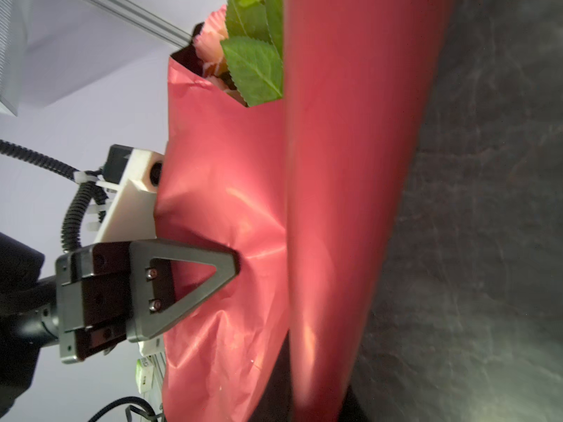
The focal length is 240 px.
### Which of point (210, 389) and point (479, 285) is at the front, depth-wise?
Point (479, 285)

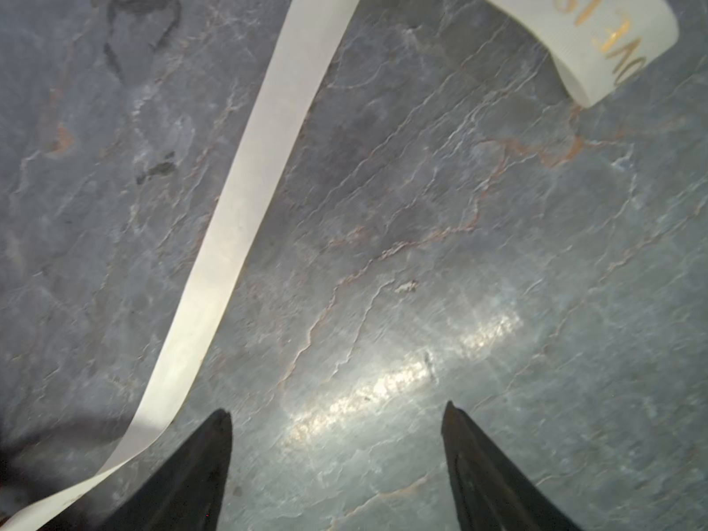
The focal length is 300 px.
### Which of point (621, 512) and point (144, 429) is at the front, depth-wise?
Point (621, 512)

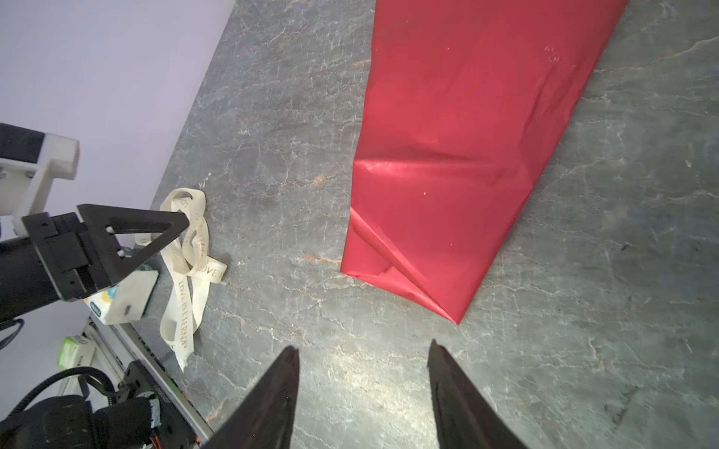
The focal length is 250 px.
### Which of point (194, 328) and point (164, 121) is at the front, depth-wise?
Point (194, 328)

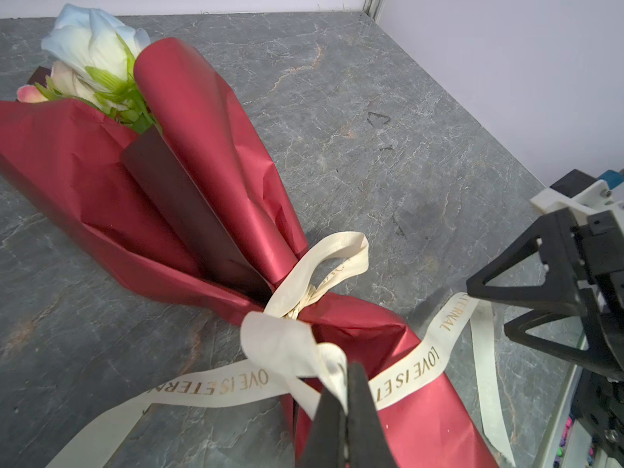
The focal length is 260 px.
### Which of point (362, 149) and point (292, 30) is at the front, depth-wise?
Point (362, 149)

